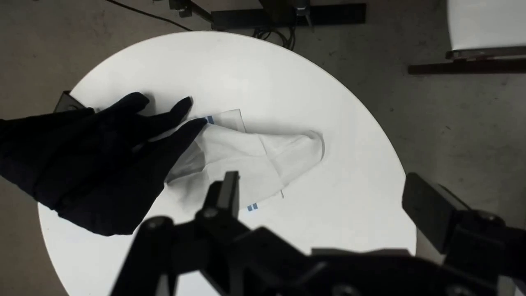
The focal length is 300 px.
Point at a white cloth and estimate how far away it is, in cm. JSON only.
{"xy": [242, 165], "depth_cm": 64.4}
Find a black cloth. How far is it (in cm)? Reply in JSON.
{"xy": [94, 165], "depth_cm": 47.5}
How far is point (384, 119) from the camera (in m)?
1.269
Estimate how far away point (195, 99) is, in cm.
66.3
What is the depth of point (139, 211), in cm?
49.4
